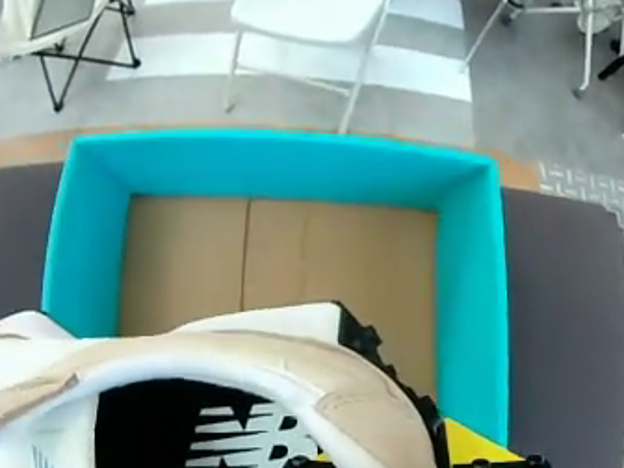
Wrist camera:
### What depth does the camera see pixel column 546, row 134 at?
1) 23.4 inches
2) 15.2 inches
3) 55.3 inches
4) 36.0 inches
3

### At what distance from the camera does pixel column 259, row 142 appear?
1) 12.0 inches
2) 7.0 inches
1

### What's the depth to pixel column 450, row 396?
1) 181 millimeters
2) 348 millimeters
2

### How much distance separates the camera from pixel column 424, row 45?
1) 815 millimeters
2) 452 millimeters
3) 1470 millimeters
3

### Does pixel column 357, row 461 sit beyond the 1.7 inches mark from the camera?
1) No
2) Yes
2

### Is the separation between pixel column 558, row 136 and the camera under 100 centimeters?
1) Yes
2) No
2

